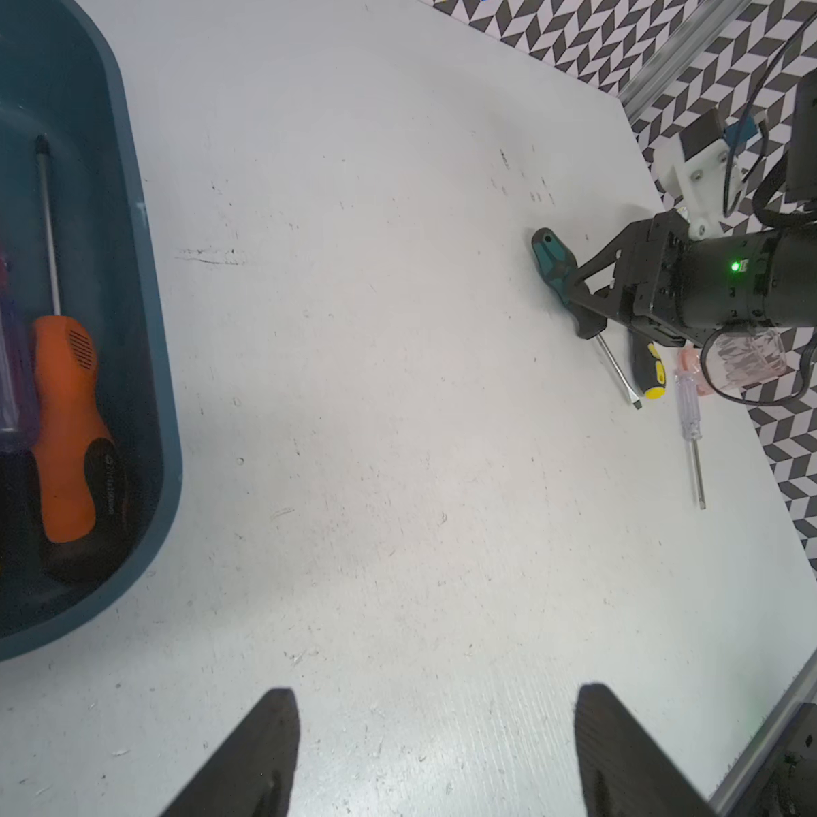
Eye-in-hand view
Which side would I find the storage box near (154, 367) on relative to my fingers, left or right? -> left
Robot self-check: advance 4.5 centimeters in gripper direction; still short of the storage box near (154, 367)? -> Yes.
Using the camera on my hand, how far up or down is the storage box near (154, 367) from where I point? Measure in cm. Just the number. Use signs: + is up. -> 3.2
